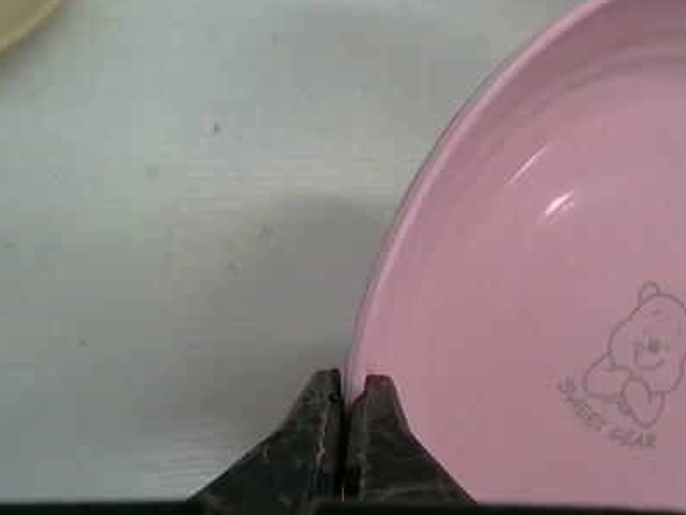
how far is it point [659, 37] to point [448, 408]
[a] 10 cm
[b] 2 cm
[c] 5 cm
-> a
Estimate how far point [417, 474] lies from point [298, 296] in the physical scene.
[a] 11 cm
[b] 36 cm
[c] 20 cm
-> c
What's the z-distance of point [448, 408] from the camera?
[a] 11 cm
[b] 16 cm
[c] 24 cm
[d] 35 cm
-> b
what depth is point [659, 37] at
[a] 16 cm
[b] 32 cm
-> a
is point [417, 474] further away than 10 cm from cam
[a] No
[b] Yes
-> a
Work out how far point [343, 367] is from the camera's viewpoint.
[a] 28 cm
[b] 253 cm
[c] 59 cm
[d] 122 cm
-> a
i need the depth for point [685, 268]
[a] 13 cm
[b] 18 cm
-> b
